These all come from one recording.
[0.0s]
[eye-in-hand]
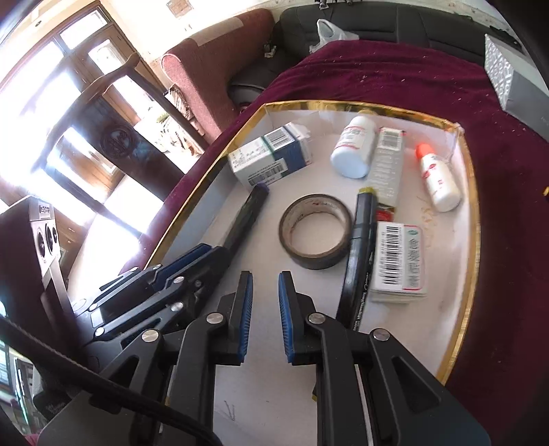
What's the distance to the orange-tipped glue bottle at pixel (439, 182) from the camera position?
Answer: 12.0 cm
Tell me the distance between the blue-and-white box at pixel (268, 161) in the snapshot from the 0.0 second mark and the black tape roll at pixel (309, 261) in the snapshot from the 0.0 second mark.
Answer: 9.9 cm
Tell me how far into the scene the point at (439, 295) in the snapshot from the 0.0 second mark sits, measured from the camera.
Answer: 10.6 cm
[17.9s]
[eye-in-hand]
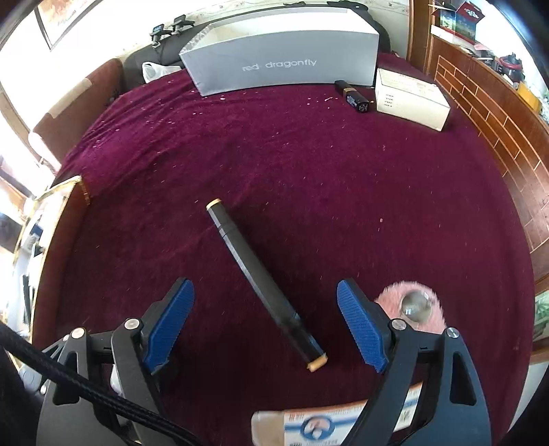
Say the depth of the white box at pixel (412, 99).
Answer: 17.8 cm
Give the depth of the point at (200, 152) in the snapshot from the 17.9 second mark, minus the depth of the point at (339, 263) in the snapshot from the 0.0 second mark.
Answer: 7.7 cm
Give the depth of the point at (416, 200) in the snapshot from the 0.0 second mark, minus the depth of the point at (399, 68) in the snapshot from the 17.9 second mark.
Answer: -13.6 cm
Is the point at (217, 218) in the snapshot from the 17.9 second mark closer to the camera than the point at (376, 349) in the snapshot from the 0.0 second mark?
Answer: Nope
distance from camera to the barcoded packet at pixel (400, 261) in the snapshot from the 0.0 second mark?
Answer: 10.2 cm
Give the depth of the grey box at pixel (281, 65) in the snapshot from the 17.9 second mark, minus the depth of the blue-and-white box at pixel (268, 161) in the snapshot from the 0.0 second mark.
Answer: 4.8 cm
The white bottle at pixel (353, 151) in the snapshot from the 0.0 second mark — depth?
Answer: 15.4 cm
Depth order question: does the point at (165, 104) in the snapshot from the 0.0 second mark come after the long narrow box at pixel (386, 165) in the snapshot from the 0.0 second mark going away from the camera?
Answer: Yep
